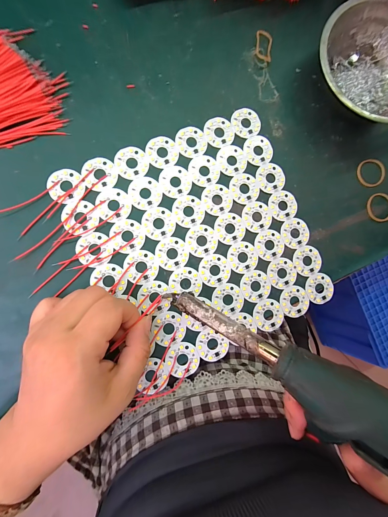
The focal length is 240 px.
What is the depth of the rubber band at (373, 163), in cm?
26.0
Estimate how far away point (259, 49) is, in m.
0.246
